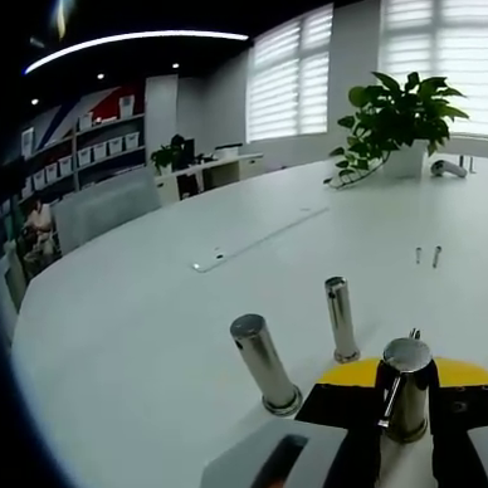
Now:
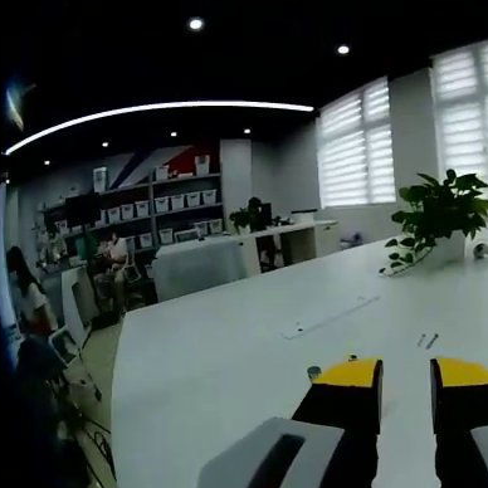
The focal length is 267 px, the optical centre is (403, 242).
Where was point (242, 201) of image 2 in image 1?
[164, 140]
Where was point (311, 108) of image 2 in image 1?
[245, 37]
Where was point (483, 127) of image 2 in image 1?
[432, 59]
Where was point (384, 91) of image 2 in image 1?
[327, 18]
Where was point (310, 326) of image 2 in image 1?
[235, 251]
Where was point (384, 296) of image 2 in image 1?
[332, 208]
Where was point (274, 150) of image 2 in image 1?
[202, 85]
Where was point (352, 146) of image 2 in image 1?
[285, 75]
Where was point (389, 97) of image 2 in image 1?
[331, 24]
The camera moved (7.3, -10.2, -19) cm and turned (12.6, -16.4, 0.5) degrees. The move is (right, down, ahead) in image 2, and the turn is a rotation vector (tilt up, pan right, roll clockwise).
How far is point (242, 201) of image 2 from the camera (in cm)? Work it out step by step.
Match in image 1: (164, 140)
Lens distortion: too large to triangulate
Depth ≈ 463.5 cm
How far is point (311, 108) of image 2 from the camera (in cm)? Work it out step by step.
Match in image 1: (245, 37)
Lens distortion: too large to triangulate
Depth ≈ 382.4 cm
